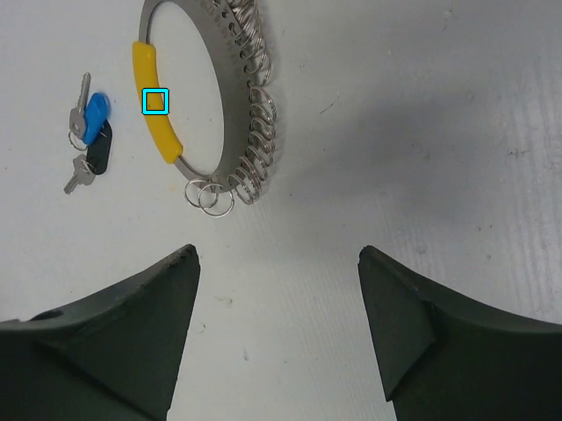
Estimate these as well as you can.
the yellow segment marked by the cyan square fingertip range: 14.9 centimetres.
